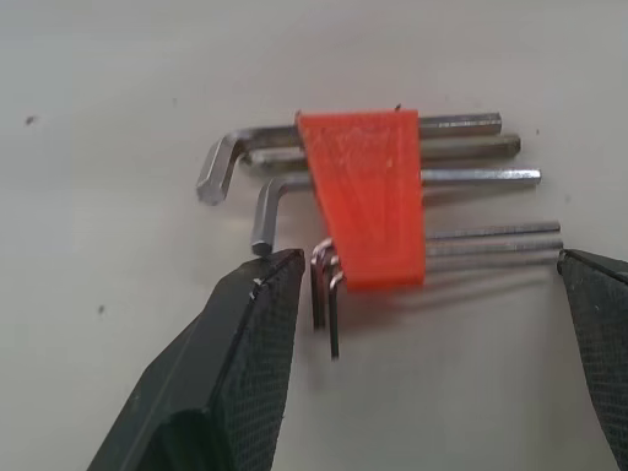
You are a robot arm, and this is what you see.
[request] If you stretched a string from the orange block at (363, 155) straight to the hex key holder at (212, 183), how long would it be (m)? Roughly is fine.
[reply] Estimated: 0.03 m.
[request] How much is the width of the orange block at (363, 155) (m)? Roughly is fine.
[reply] Just about 0.02 m.
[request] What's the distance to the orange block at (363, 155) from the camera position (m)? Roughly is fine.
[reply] Estimated at 0.10 m.
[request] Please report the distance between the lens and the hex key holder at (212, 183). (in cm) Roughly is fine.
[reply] Around 10 cm.
